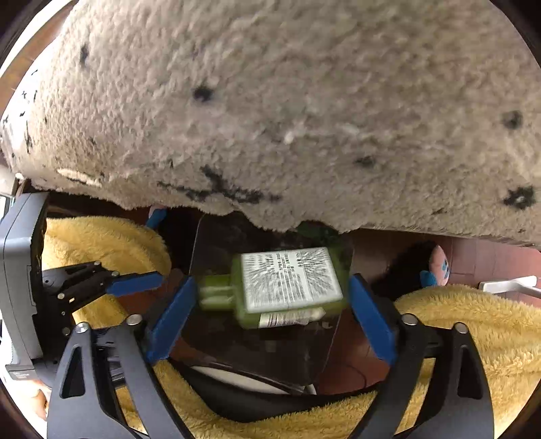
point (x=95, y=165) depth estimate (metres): 0.105
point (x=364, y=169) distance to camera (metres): 0.072
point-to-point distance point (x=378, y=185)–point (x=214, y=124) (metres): 0.069
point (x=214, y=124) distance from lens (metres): 0.065
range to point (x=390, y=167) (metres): 0.066
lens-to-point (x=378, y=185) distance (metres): 0.080
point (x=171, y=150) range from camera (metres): 0.084
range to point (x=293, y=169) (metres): 0.083
